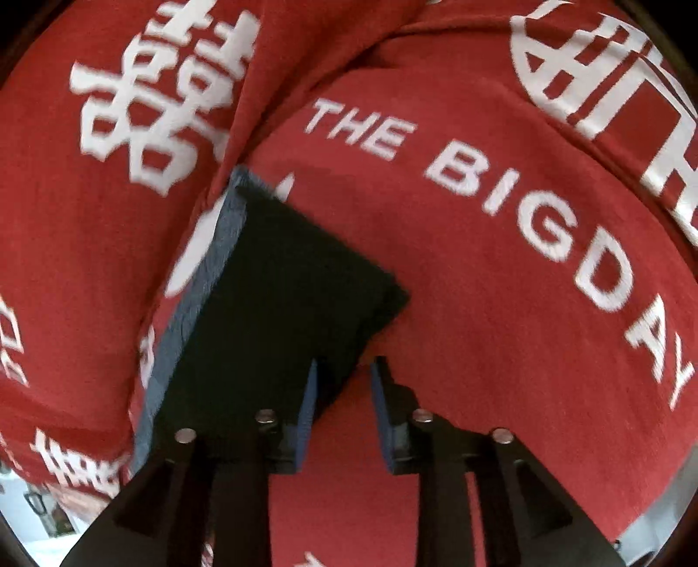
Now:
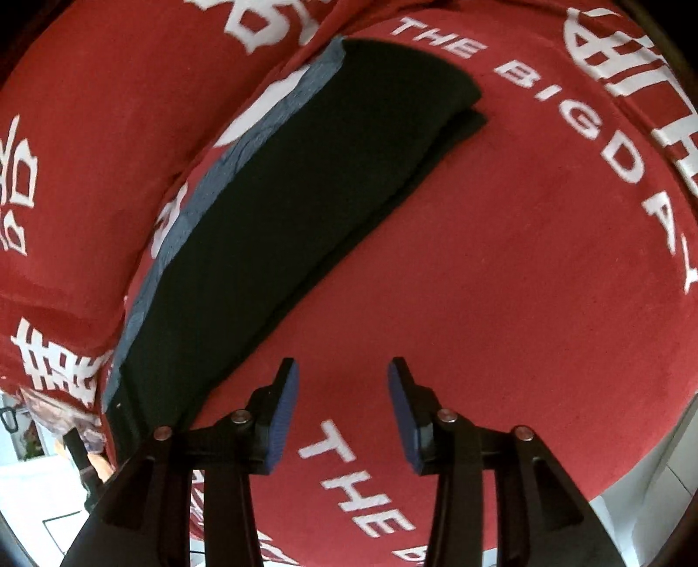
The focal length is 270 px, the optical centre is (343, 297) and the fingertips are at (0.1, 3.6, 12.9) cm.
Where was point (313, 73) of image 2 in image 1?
[223, 225]
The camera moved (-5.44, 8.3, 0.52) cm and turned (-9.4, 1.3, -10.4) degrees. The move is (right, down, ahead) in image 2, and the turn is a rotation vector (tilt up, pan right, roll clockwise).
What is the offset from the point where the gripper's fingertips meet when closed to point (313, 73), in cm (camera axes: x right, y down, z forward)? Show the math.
In image 1: (223, 225)
Lens distortion: large, but it mostly cancels out here
Without the rotation = (223, 225) rotated by (9.4, -1.3, 10.4) degrees = (228, 151)
Parallax in x = 228 - 313 = -85 px
Pixels from centre = 228 - 343 = -115 px
Depth = (focal length · move right - pixels from centre · move ahead) / parallax = (270 · (-5.44) - (-115) · 0.52) / (-85) = (-1468.8 - (-59.8)) / (-85) = -1409 / (-85) = 16.6 cm
Right of the camera ≈ -2.5 cm
Down from the camera ≈ -18.8 cm
Offset = (right, down, depth) - fingertips = (-2.5, -18.8, 16.6) - (0.1, 3.6, 12.9) = (-2.6, -22.4, 3.7) cm
Between the fingers? no
